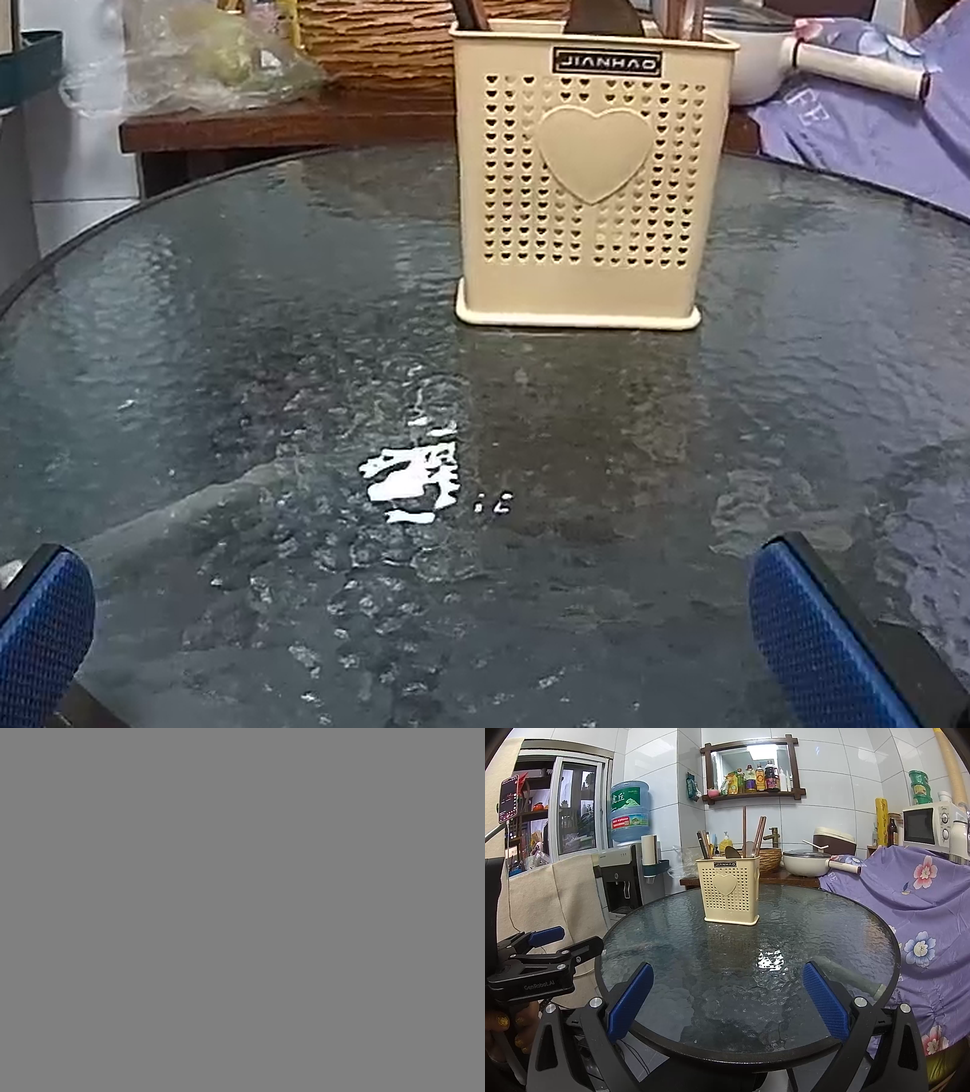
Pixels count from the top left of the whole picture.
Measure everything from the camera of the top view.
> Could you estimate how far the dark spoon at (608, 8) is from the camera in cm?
Around 39.8cm.
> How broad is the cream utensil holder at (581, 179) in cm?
Around 13.1cm.
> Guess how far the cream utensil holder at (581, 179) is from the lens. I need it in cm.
Around 40.0cm.
